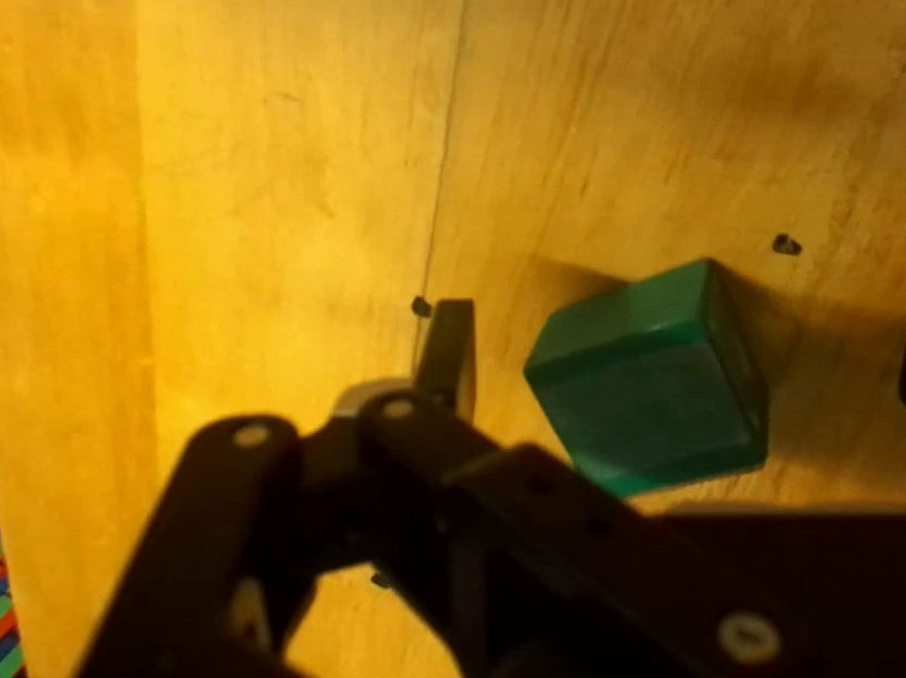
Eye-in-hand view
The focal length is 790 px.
<question>Can you tell whether the green cube is broader than 2 cm?</question>
<answer>yes</answer>
